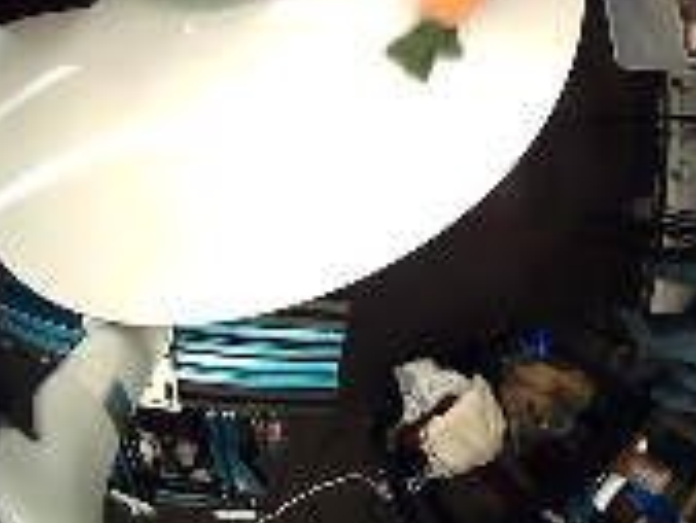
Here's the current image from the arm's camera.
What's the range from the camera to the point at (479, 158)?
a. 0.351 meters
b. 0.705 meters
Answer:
a
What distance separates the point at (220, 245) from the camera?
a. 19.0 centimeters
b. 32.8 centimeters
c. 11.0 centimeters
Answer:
b
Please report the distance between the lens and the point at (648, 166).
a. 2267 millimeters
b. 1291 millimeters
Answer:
b
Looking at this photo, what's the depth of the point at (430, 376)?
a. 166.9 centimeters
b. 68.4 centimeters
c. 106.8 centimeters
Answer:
c
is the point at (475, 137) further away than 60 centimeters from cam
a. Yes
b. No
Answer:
b
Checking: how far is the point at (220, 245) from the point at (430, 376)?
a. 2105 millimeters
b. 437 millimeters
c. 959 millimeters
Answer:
c
